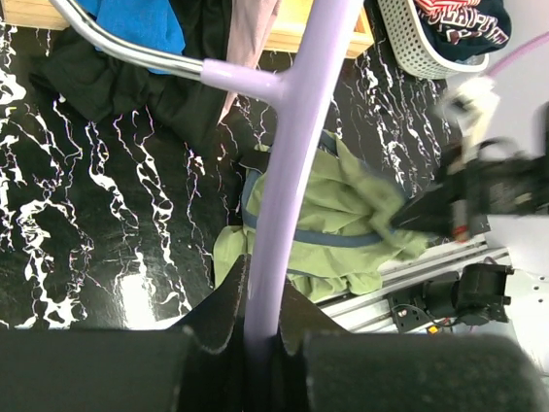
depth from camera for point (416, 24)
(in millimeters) approx. 729 millimeters
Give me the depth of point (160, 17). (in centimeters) approx. 41.3 centimeters
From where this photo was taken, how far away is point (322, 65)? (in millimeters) approx. 63 millimeters
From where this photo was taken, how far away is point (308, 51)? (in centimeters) approx. 6.3 centimeters
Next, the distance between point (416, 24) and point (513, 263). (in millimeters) approx. 559 millimeters
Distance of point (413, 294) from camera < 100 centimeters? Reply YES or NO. YES
